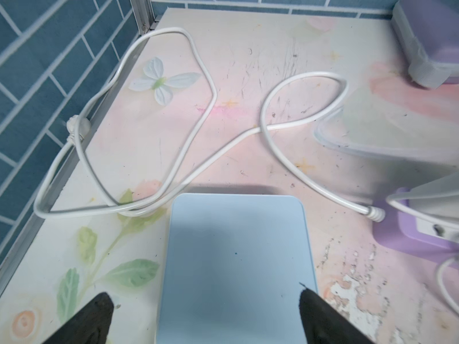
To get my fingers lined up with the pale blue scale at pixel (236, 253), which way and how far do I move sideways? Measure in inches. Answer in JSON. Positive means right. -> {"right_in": 1.1}
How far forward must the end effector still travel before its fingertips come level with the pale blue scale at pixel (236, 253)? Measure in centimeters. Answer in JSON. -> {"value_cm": 6.1}
